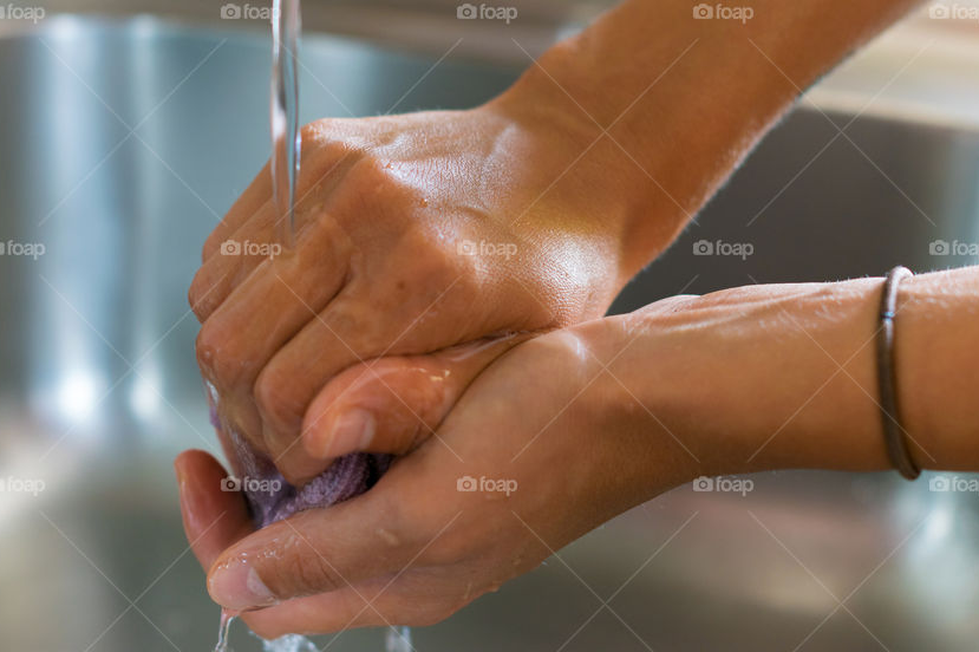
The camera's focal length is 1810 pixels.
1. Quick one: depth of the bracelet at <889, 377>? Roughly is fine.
Around 0.46 m.
